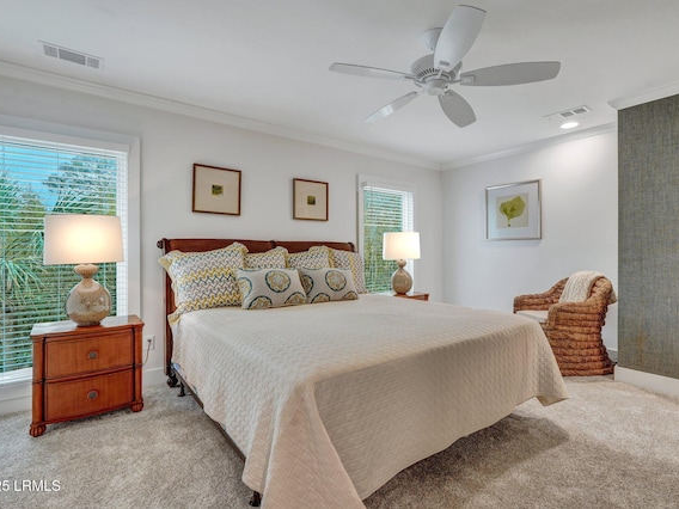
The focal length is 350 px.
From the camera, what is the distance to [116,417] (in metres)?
2.38

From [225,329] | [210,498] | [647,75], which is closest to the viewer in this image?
[210,498]

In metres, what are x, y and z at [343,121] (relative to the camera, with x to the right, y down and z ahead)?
(0.05, -1.37, 3.58)

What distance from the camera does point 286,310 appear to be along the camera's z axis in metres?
2.62

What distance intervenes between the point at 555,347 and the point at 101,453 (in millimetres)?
3542

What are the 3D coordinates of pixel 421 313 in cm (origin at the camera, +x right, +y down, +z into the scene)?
(57, 41, 241)

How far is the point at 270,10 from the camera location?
193 centimetres

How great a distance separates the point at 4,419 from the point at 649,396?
4699mm

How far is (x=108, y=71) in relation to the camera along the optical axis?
259 centimetres

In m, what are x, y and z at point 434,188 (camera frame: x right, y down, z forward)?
(1.47, -1.02, 5.33)

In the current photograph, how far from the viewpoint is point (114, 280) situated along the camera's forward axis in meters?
2.93

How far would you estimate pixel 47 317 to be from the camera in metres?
2.66

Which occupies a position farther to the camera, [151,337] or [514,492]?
[151,337]

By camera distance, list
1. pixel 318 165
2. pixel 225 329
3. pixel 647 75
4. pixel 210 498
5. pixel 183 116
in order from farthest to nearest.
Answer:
pixel 318 165 > pixel 183 116 > pixel 647 75 > pixel 225 329 > pixel 210 498

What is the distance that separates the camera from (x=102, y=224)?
2386 millimetres

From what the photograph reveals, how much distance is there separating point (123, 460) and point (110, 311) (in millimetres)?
1183

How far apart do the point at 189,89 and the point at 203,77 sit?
0.28 metres

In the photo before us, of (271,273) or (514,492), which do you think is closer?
(514,492)

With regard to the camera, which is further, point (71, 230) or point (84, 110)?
point (84, 110)

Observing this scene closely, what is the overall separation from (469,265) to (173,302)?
3857 millimetres

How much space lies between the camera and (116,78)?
2.69 metres

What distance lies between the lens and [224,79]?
2704mm

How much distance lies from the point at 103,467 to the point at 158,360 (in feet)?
4.33
